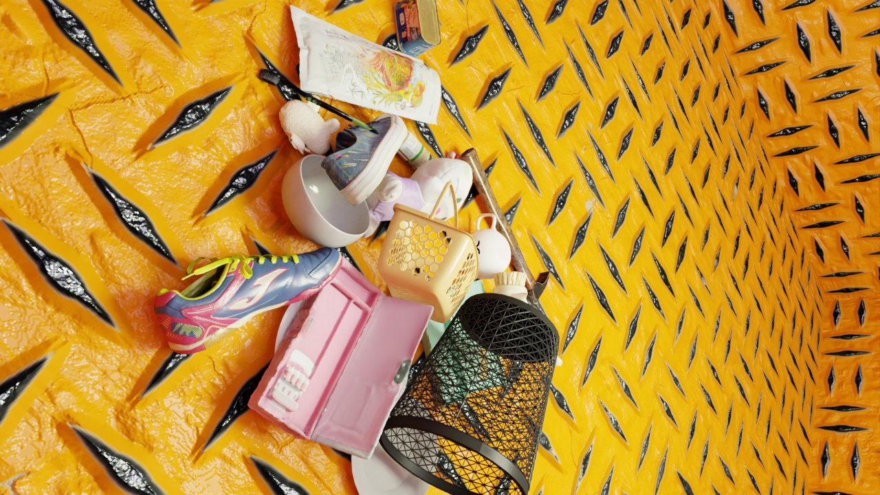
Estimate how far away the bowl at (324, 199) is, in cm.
87.2
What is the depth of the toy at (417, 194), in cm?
99.2
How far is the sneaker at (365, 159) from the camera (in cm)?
90.9
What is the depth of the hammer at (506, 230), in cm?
120.7
